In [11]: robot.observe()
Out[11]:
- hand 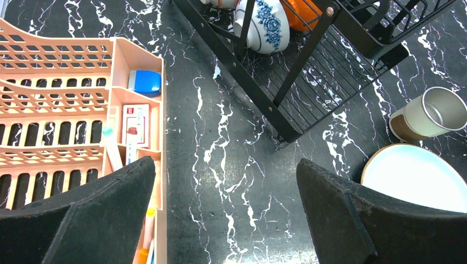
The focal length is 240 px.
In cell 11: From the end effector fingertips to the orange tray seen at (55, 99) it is 31.0 centimeters.
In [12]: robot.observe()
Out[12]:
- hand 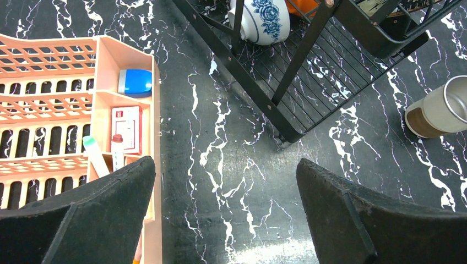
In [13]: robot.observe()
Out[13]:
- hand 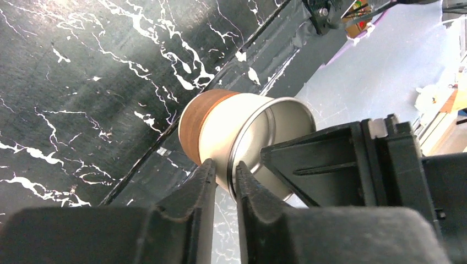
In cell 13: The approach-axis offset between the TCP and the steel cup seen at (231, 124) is 2.4 centimeters.
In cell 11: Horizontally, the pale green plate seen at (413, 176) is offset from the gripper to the right.
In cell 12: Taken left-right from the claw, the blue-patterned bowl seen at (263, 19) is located 5.1 centimeters right.
